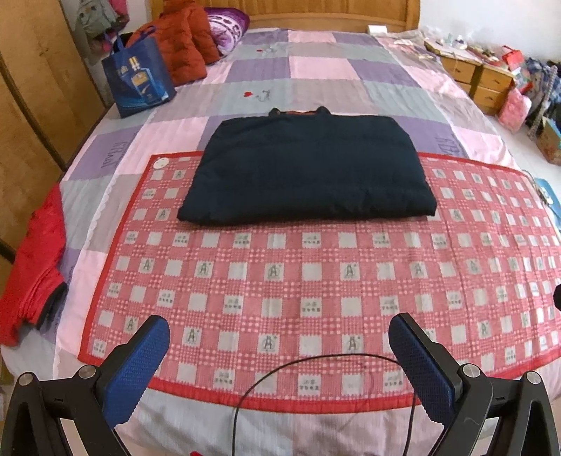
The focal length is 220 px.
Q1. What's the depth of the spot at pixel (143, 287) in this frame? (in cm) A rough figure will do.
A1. 41 cm.

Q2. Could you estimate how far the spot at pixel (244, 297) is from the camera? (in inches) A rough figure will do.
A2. 15 in.

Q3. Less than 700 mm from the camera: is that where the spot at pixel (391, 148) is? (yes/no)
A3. Yes.

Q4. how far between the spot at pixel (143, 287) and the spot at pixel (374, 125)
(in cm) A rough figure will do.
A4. 64 cm.

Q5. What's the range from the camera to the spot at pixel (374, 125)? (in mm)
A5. 512 mm.

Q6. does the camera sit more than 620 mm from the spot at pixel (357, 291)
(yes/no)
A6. No.

